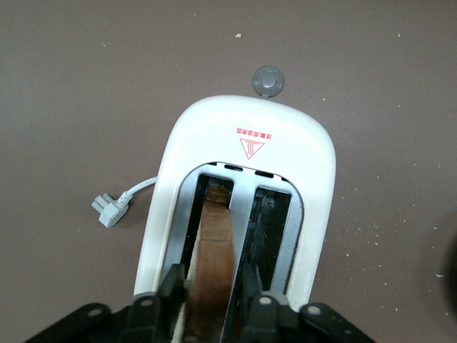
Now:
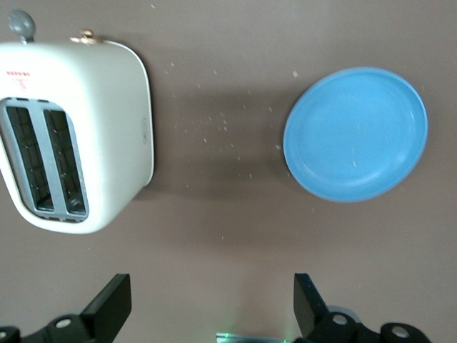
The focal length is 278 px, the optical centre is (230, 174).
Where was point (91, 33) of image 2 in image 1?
hidden
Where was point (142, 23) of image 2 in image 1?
[306, 112]
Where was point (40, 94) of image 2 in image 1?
[271, 165]
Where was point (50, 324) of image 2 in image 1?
on the gripper
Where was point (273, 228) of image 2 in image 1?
out of view
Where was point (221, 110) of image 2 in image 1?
[376, 220]
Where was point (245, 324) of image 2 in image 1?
out of view
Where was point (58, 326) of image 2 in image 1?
on the gripper
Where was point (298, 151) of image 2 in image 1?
out of view
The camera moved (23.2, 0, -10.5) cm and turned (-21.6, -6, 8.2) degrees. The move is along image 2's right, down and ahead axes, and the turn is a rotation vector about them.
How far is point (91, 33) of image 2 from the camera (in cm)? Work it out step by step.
Same point in image 1: hidden, so can't triangulate
Depth ≈ 35.6 cm
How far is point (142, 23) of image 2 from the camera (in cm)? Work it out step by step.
Same point in image 1: (306, 112)
Lens distortion: small
With the camera's turn undone = (306, 112) rotated by (21.6, 6, -8.2) degrees = (336, -36)
Shift in x = 336 − 142 = 194 px
Pixels from centre = 336 − 230 = 106 px
Depth = (focal length × move right − pixels from centre × move ahead) ÷ shift = (278 × 23.2 − 106 × (-10.5)) ÷ 194 = (6449.6 − (-1113)) ÷ 194 = 7562.6 ÷ 194 = 39.0 cm
